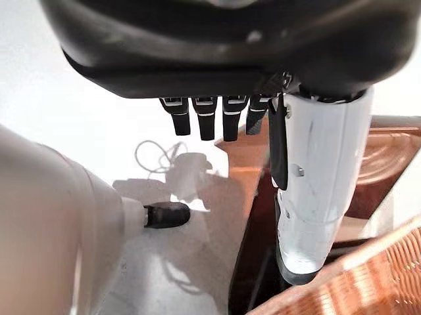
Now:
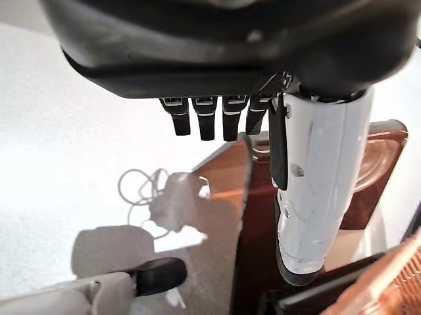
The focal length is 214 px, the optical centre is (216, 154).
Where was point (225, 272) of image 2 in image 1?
[234, 236]
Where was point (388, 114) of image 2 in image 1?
out of view
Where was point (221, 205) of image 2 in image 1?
[237, 177]
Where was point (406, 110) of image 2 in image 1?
out of view
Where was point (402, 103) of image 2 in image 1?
out of view
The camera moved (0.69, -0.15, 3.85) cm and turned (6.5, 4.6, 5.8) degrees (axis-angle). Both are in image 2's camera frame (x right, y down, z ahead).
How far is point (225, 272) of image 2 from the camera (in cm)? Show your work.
In image 1: (234, 236)
Lens distortion: small
Corrected for the turn = (234, 236) rotated by (-6.5, -4.6, -5.8) degrees = (227, 263)
Parallax in y = 263 − 272 = -9 px, too small to triangulate
Depth by eye ≈ 49.3 cm
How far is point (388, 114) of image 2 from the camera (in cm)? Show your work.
In image 1: out of view, so can't triangulate
Depth by eye ≈ 87.8 cm
